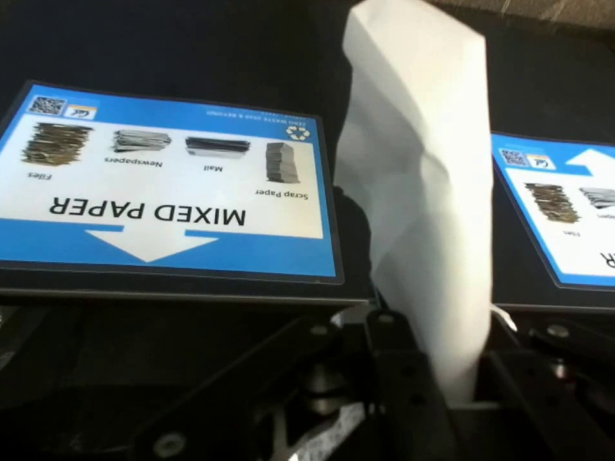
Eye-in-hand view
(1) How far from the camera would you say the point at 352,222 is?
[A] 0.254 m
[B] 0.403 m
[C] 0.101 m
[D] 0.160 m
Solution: B
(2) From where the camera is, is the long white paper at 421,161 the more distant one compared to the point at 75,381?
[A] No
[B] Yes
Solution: A
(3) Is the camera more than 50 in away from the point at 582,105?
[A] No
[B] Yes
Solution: A
